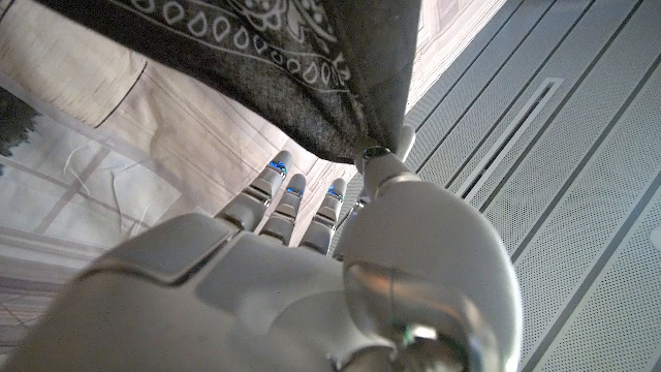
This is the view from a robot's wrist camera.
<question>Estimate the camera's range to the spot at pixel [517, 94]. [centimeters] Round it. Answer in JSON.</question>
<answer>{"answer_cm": 129}</answer>
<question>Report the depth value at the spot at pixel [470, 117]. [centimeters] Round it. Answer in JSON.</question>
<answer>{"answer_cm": 138}</answer>
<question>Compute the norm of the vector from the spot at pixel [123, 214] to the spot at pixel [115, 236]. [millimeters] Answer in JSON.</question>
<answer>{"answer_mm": 46}</answer>
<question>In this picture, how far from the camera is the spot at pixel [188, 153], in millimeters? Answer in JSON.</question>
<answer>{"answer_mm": 372}</answer>
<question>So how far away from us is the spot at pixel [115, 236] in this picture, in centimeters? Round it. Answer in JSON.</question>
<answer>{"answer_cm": 40}</answer>
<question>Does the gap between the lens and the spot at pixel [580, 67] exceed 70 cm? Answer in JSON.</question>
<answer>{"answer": true}</answer>
